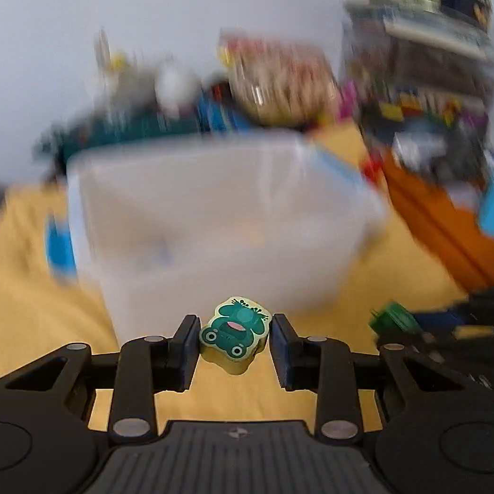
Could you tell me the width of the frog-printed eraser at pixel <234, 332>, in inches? Somewhere near 0.9 inches.
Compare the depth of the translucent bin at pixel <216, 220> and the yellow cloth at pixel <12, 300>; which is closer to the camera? That's the yellow cloth.
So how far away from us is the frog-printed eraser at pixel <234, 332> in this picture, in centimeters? Around 13.6 centimeters.
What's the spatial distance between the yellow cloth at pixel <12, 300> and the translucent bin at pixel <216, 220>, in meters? About 0.255 meters, straight-line.
